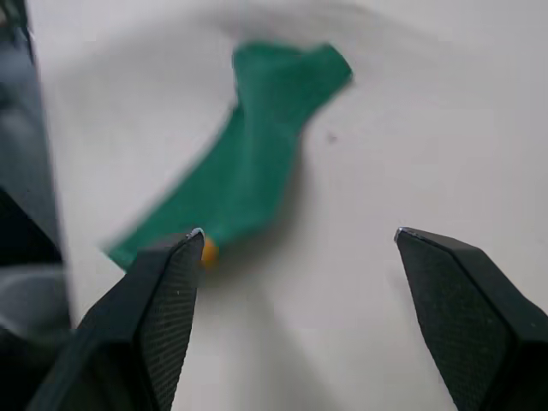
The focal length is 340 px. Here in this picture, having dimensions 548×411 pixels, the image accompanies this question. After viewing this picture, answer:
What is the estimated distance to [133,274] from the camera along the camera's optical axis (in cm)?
6.8

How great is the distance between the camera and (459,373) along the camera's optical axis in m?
0.070

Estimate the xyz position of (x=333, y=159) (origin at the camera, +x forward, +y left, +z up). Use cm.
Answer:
(18.9, -3.3, 2.5)

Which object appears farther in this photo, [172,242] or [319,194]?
[319,194]

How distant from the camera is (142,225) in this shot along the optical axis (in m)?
0.172

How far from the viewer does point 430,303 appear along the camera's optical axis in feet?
0.275

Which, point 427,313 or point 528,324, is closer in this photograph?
point 528,324

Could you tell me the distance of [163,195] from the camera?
184 mm

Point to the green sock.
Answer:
(248, 163)

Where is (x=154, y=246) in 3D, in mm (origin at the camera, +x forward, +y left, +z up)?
(80, 29, -10)

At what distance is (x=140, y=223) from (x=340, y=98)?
5.80 inches

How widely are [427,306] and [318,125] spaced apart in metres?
0.145

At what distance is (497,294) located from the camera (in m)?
0.063

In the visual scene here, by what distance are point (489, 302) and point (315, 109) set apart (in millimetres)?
175

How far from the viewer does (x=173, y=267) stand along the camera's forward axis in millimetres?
74

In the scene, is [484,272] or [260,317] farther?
[260,317]

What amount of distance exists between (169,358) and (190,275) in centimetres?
2.4

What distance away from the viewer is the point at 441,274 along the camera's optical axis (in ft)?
0.257
